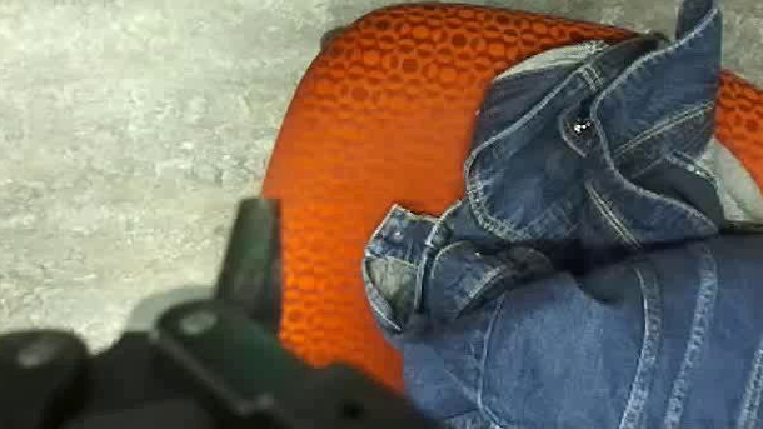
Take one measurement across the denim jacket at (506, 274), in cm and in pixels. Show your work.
Actual size: about 26.3 cm
Edges: (373, 311), (722, 217)
Size in pixels = sqrt((722 - 373)^2 + (311 - 217)^2) = 361 px
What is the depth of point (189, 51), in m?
1.260
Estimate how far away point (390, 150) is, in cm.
70.8
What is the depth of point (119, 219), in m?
1.307
